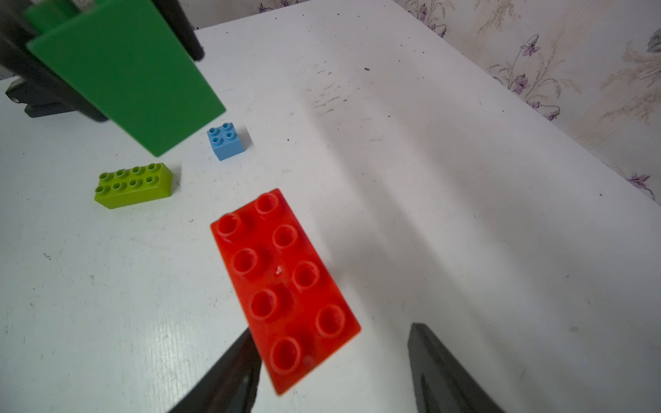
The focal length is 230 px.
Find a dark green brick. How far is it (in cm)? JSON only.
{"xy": [125, 74], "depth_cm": 6.8}
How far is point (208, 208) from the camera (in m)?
0.253
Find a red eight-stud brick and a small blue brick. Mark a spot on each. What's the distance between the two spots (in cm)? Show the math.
Red eight-stud brick: at (282, 279), depth ≈ 8.3 cm
Small blue brick: at (225, 140), depth ≈ 27.3 cm
Offset in the image plane ≈ 14.5 cm
Depth offset = 27.3 - 8.3 = 19.0 cm
Straight-line distance = sqrt(offset in the image plane^2 + depth offset^2) = sqrt(14.5^2 + 19.0^2) = 23.9 cm
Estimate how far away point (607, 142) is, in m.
0.302
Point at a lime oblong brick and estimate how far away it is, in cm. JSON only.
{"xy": [133, 185], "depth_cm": 23.9}
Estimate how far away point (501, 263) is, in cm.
22.5
